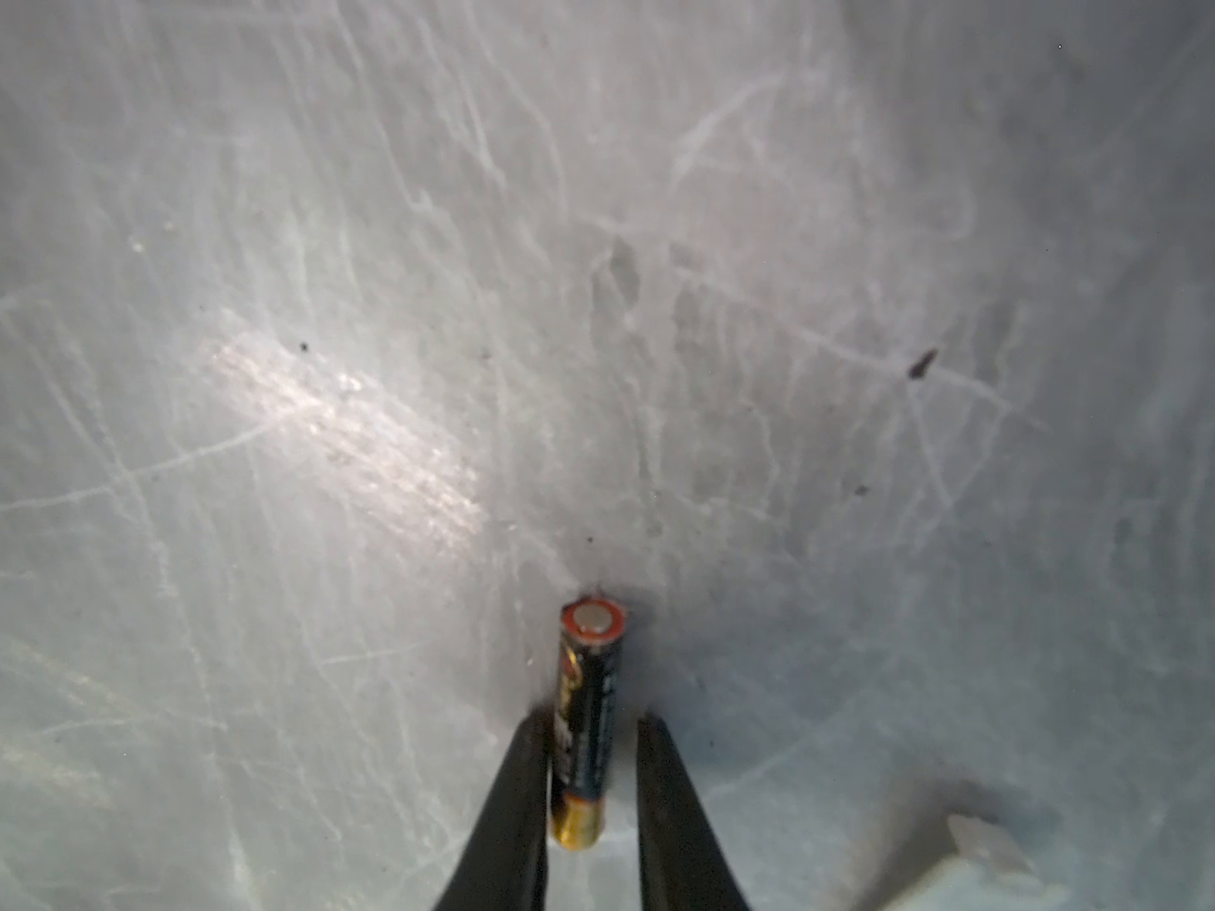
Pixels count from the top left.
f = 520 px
Question: How long is the black gold-ended cylindrical battery in reality? Answer in a sentence.
Answer: It's about 1.8 inches long.

Question: Range to the black gold-ended cylindrical battery? Answer in a sentence.
Answer: It's 3.2 inches away.

